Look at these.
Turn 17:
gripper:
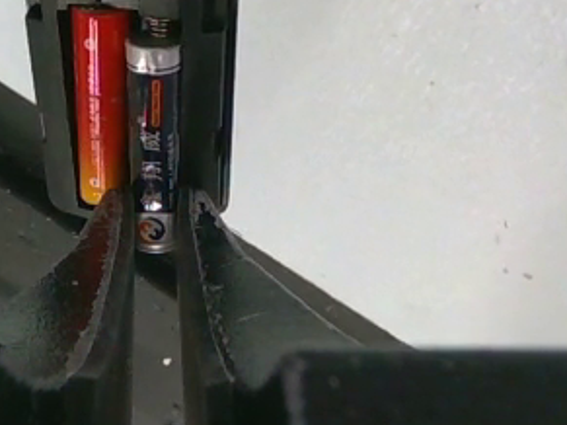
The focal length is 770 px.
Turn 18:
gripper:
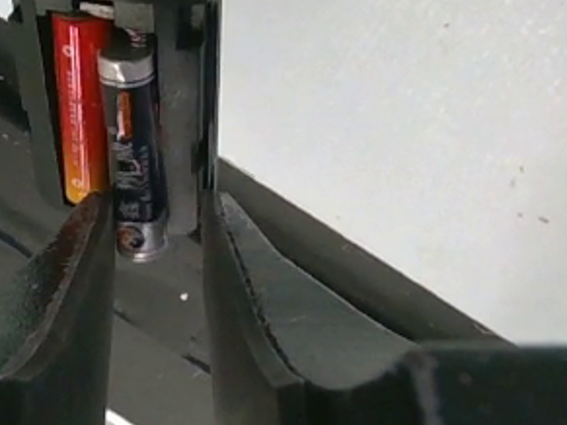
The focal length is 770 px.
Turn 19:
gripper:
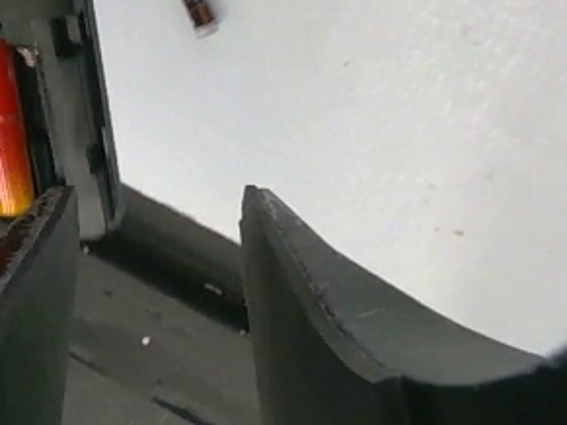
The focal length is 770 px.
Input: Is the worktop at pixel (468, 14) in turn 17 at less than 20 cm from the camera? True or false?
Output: false
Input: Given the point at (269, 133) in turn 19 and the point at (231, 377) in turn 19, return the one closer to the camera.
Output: The point at (269, 133) in turn 19 is closest.
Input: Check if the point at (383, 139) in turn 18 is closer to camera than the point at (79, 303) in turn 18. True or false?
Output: false
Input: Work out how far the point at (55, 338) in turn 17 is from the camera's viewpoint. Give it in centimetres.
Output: 7.6 cm, roughly.
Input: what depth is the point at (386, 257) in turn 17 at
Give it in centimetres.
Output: The camera is 33.7 cm from the point at (386, 257) in turn 17.
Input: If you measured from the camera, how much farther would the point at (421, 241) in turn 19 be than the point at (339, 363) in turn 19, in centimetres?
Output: Around 28.8 cm, I think.
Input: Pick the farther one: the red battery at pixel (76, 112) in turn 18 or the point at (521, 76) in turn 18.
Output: The point at (521, 76) in turn 18 is more distant.
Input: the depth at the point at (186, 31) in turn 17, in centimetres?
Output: Somewhere near 12.5 cm.
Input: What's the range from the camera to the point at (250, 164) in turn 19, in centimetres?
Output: Roughly 35.2 cm from the viewpoint.
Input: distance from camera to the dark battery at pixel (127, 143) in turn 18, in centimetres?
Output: The dark battery at pixel (127, 143) in turn 18 sits about 13.3 cm away.
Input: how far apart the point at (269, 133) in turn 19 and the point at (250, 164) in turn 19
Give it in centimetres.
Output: Just about 1.8 cm.
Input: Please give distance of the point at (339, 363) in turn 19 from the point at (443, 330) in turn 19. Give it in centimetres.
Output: It's about 1.7 cm.
